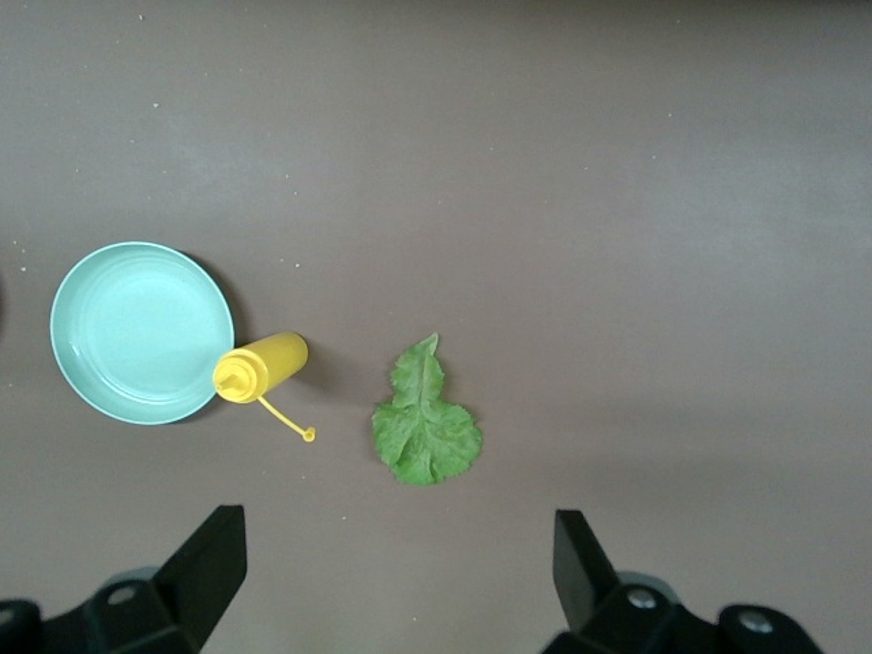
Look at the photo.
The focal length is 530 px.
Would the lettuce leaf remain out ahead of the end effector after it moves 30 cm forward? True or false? True.
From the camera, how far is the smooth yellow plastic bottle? Depth: 44.8 cm.
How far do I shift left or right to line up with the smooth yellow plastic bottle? It's 13.7 cm to the left.
